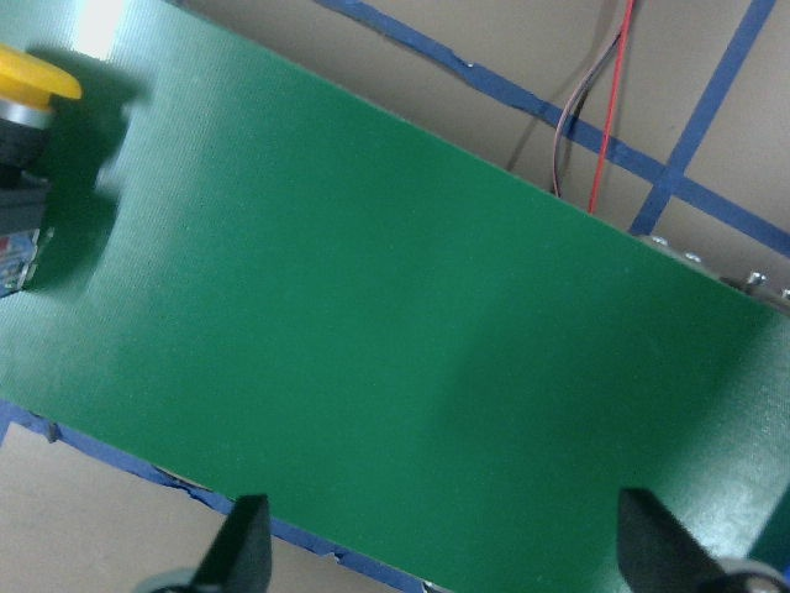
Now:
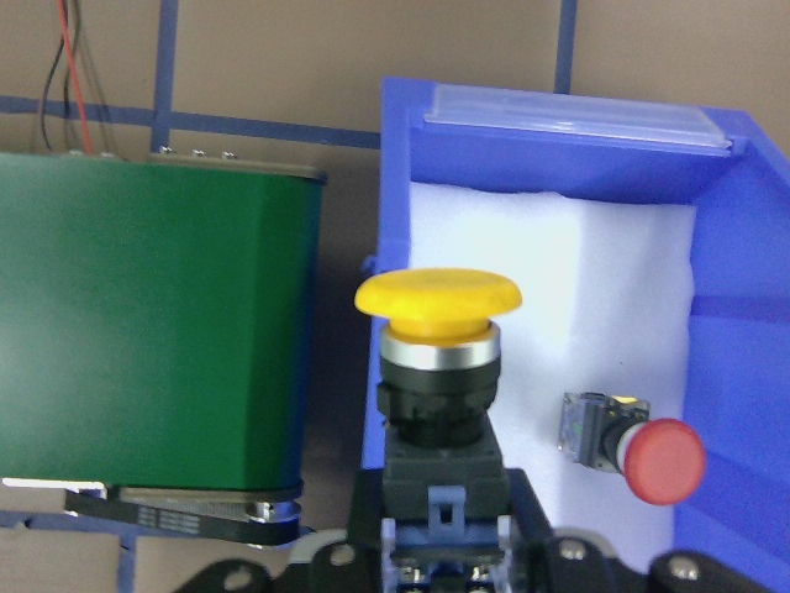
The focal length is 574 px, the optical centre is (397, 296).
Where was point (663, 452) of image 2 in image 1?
out of view
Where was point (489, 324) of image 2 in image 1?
moved
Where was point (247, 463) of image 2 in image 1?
out of view
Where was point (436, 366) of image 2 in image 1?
out of view
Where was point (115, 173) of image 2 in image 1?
[716, 294]
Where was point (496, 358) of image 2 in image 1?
moved
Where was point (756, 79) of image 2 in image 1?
out of view
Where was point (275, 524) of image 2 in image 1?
out of view
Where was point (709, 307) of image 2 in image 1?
out of view
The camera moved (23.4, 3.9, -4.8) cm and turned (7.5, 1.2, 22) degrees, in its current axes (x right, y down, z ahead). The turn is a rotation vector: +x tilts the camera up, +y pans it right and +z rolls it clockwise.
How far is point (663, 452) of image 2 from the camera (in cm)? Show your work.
Match in image 1: out of view, so can't triangulate
Depth ~ 24.7 cm
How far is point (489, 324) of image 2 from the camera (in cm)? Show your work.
Match in image 1: it moved, so can't triangulate
Depth ~ 14.4 cm
